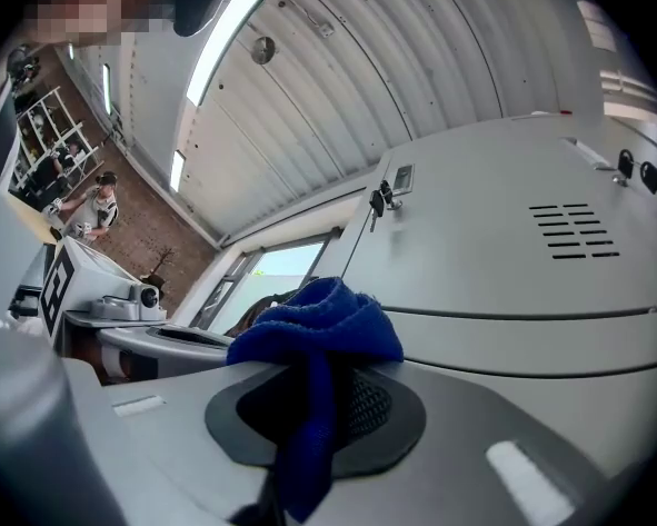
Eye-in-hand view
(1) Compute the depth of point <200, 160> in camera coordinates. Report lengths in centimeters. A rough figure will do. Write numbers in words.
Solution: Two hundred three centimetres.
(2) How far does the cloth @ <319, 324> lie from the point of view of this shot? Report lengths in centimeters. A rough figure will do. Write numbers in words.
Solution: Eight centimetres.
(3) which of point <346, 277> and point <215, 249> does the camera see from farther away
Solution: Point <215, 249>.
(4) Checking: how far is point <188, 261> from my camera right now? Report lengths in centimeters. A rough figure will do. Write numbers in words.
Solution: Three hundred thirty-two centimetres.
